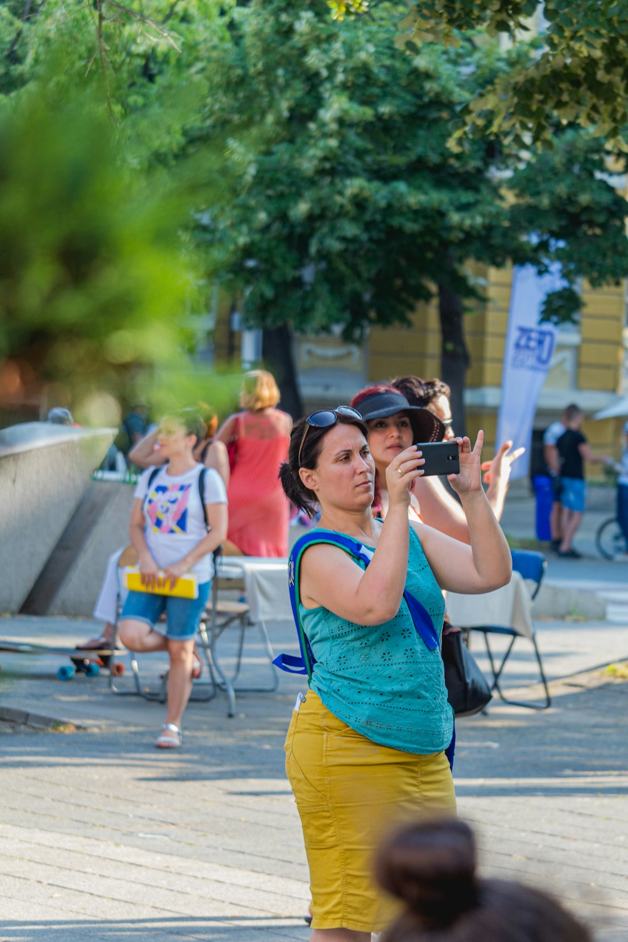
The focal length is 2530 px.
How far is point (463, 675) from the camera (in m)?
8.422
